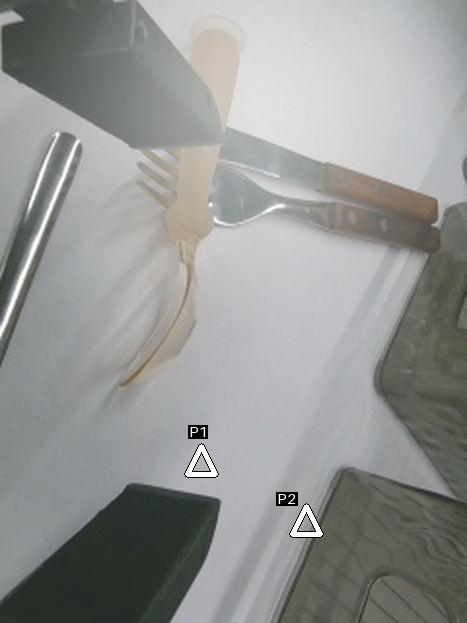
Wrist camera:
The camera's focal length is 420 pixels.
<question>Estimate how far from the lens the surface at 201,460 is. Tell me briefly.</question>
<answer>About 0.154 m from the camera.</answer>
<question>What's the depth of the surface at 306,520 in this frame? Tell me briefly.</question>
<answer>Estimated at 0.188 m.</answer>
